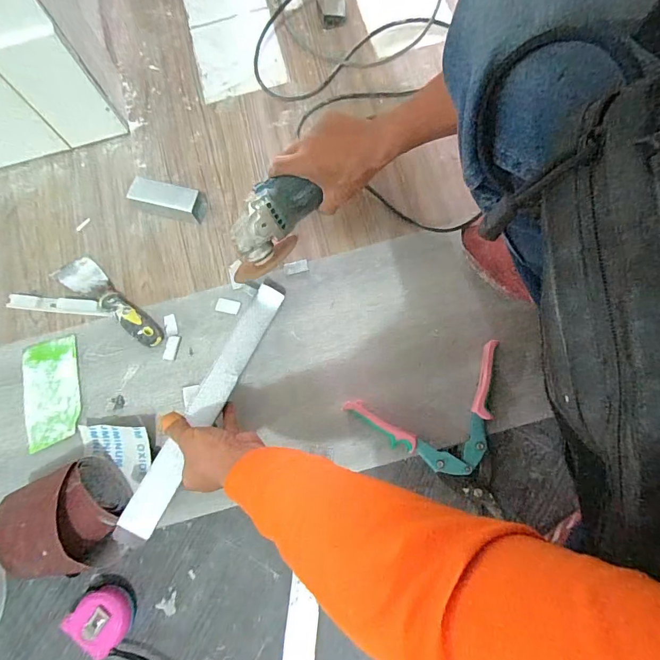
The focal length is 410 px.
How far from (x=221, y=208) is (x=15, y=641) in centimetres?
61.8

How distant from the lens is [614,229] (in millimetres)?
156

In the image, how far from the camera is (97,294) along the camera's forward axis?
1.969ft

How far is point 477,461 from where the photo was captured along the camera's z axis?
0.516m

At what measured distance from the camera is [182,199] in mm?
605

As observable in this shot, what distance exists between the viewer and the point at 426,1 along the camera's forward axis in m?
0.768

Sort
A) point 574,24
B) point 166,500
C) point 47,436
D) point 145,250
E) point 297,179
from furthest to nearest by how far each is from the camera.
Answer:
point 145,250
point 47,436
point 297,179
point 166,500
point 574,24

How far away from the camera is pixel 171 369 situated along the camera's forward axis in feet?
1.912

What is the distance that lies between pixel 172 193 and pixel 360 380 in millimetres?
385

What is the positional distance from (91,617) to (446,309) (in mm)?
576

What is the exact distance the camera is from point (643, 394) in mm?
167

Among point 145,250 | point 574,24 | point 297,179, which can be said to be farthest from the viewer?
point 145,250

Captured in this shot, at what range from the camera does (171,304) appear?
1.990 feet

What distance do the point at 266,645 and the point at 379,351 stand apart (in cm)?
38.2

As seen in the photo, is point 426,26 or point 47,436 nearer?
point 47,436

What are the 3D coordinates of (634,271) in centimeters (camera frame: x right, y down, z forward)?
(11.5, -2.2, 15.7)

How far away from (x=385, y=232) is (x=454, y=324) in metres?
0.170

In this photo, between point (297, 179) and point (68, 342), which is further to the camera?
point (68, 342)

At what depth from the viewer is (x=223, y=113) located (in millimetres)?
687

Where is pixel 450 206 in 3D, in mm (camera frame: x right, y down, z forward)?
(179, -183, 617)

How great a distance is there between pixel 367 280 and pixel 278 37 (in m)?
0.467

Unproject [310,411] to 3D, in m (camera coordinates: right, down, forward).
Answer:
(-0.027, 0.110, 0.561)

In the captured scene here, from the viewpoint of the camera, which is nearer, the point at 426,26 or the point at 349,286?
the point at 349,286
